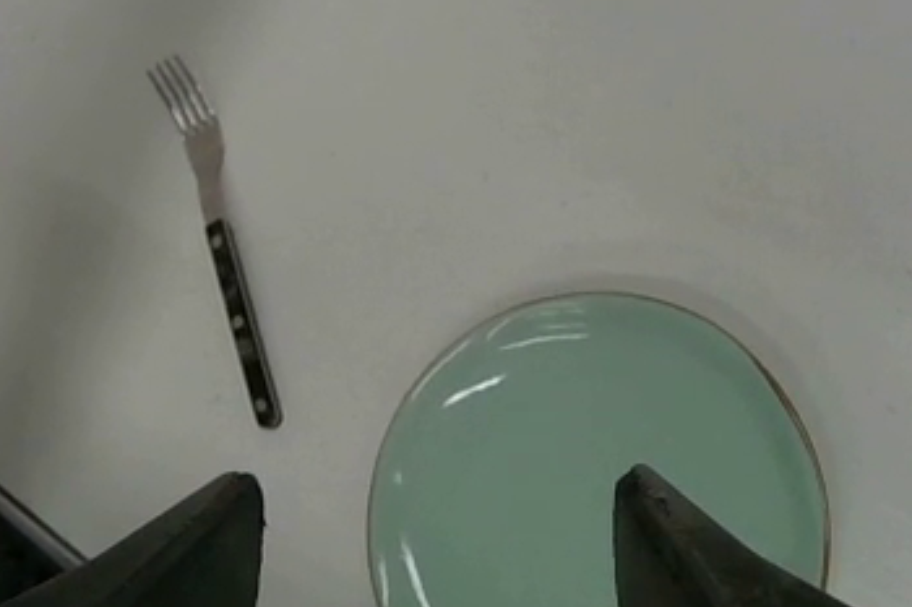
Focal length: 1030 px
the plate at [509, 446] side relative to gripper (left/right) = right
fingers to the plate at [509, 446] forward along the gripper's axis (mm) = 180
